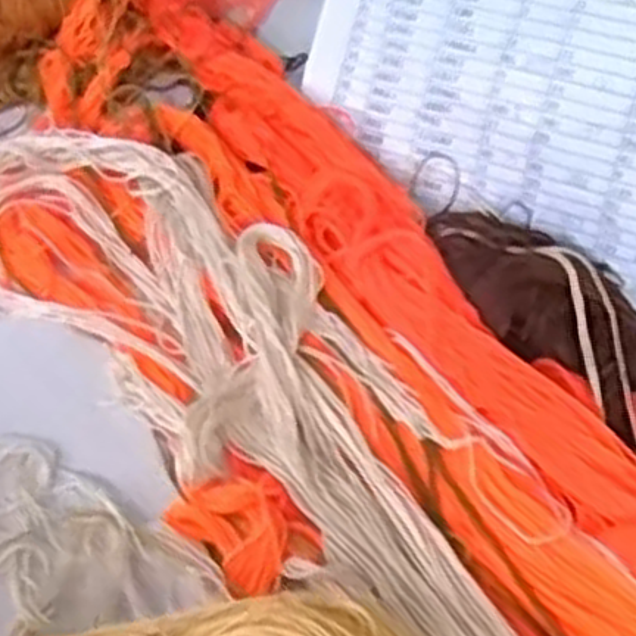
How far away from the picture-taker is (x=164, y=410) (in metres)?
0.430

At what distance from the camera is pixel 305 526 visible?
0.410 metres

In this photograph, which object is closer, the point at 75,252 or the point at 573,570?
the point at 573,570

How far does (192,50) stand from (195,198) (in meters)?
0.089

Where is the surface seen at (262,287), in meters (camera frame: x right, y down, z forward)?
(-0.023, -0.013, 0.445)

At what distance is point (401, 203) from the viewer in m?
0.476

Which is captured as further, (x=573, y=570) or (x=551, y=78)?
(x=551, y=78)

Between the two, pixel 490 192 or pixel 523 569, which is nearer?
pixel 523 569

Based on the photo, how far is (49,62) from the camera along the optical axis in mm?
500

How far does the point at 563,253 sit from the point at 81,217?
20.8 cm

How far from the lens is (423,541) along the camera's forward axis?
400 mm

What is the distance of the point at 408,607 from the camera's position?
15.28 inches

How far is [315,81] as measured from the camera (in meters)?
0.515

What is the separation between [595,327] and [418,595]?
0.445 feet

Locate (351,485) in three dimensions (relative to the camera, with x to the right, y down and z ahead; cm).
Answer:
(1.2, 6.3, 41.2)

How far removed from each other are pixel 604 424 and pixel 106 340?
7.95 inches

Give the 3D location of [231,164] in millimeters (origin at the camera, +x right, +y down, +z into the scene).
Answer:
(-39, -70, 482)

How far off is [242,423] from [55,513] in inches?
3.12

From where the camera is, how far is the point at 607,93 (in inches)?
17.92

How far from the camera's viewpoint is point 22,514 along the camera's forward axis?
400 mm

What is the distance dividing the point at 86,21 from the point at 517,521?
29.3 cm
